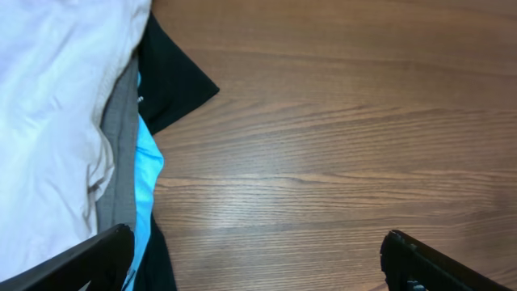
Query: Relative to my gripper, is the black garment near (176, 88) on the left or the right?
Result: left
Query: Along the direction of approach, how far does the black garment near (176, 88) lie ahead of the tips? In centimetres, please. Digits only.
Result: 32.0
